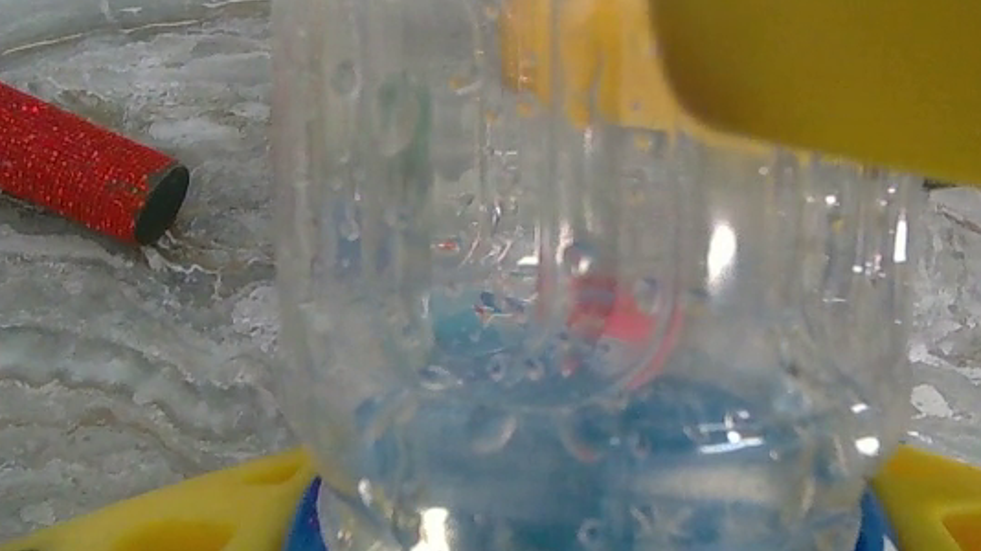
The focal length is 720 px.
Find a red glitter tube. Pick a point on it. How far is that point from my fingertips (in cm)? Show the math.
Where the fingertips would meet: at (579, 477), depth ~ 9.3 cm
Red glitter tube: at (56, 160), depth ~ 27.4 cm
Ahead = object depth - fingertip depth = 27.4 - 9.3 = 18.1 cm
Right of the fingertips ~ -19.9 cm
Down from the fingertips ~ -5.3 cm
Distance = sqrt(ahead**2 + right**2 + down**2) = sqrt(18.1**2 + (-19.9)**2 + (-5.3)**2) = 27.4 cm
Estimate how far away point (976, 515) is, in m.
0.069
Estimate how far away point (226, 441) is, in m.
0.267
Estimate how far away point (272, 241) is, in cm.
32.4
